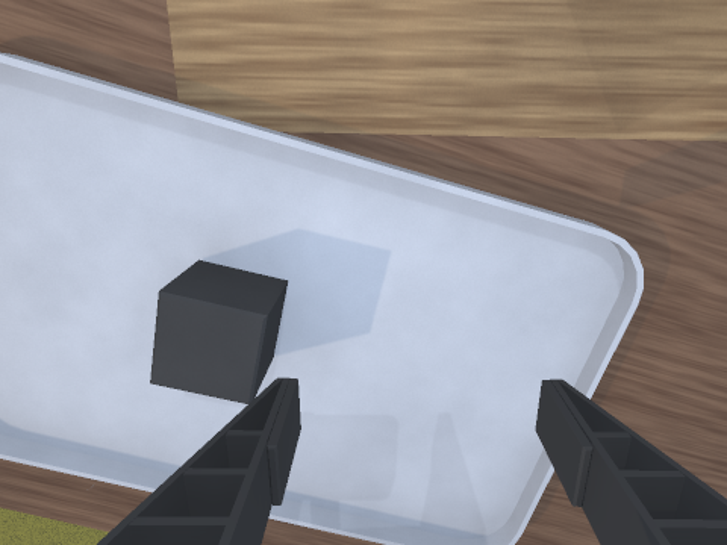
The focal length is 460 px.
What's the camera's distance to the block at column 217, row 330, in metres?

0.180 m

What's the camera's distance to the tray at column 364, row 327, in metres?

0.222 m

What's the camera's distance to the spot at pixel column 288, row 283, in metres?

0.217 m

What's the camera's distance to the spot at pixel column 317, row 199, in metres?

0.203 m

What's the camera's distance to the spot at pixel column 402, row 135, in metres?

0.196 m

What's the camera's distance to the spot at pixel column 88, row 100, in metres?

0.195 m

